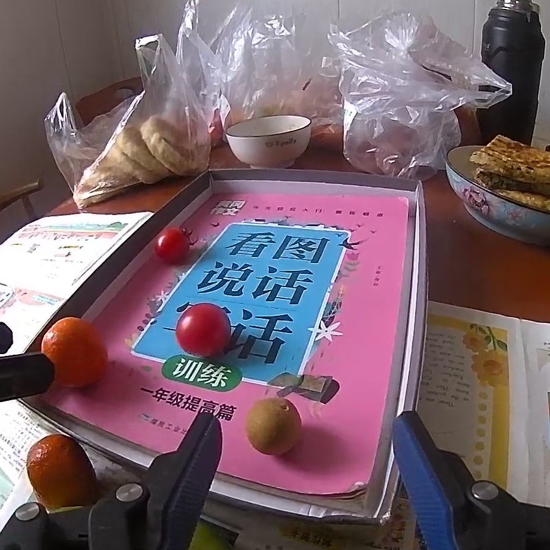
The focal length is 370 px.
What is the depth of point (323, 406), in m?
0.185
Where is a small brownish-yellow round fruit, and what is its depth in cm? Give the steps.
Position in the image: (272, 428)
Opposite edges: (273, 397), (273, 455)
Size in pixels = 455 - 397 = 58 px
Physical size ≈ 2.5 cm
Depth = focal length × physical size / size in pixels = 370 × 2.5 / 58 = 15.9 cm
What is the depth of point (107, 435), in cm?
17.0
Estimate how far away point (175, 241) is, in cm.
27.7
